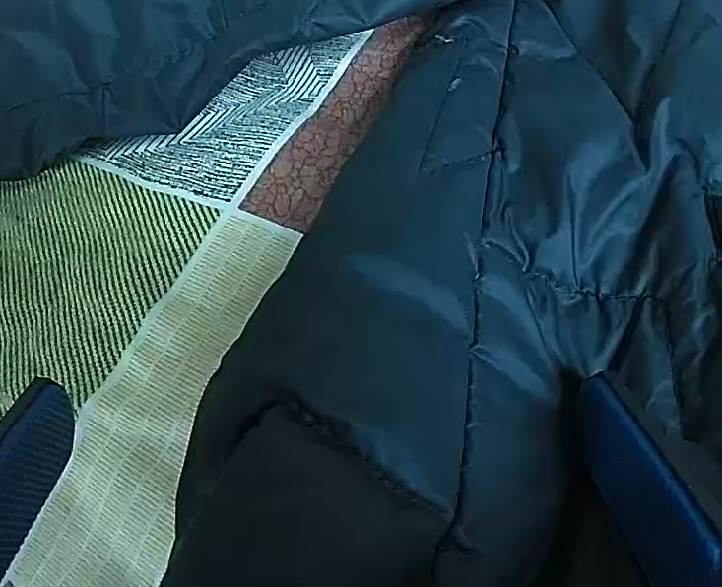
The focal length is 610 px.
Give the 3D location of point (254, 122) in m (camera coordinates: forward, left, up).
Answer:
(0.161, 0.029, 0.047)

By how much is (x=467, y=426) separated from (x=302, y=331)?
0.105ft

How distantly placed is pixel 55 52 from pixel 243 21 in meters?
0.066

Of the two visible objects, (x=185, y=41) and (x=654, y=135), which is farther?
(x=185, y=41)

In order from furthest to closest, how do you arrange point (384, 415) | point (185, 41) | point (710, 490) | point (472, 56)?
1. point (185, 41)
2. point (472, 56)
3. point (384, 415)
4. point (710, 490)

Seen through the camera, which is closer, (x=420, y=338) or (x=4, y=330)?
(x=420, y=338)

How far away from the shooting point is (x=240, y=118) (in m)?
0.164

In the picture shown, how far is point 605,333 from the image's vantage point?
0.354ft

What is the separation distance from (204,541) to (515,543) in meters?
0.050

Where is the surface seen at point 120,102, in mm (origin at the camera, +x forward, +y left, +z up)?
(161, 70, 54)

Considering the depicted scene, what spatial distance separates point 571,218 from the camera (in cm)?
11.3

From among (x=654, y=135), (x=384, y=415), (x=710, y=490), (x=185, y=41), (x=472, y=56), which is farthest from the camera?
(x=185, y=41)

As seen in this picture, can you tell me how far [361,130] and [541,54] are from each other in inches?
1.99

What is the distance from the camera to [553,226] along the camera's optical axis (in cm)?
11.3

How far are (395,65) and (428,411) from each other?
10.9cm

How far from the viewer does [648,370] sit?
4.03 inches

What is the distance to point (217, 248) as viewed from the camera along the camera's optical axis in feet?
0.462

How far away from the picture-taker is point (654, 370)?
0.102m

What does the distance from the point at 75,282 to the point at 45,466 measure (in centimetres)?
5.8

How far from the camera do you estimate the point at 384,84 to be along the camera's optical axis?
16.2 centimetres

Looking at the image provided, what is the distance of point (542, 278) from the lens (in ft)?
0.362

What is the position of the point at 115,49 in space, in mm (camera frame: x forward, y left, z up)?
(167, 76, 75)

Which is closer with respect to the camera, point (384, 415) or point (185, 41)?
point (384, 415)
